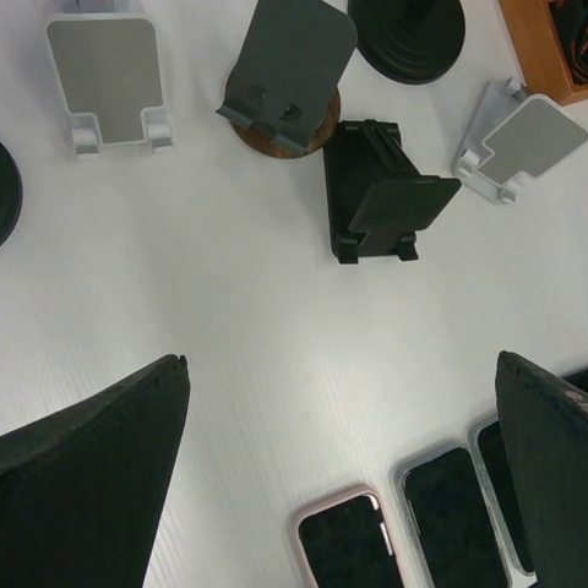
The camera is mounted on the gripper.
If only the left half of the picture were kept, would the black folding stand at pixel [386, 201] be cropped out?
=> yes
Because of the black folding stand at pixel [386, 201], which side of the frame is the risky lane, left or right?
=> right
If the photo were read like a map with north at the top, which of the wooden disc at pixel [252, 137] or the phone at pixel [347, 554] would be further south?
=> the phone
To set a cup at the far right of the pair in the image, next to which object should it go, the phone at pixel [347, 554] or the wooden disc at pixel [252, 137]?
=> the phone
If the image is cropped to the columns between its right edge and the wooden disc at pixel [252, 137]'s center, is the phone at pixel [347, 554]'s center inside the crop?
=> yes
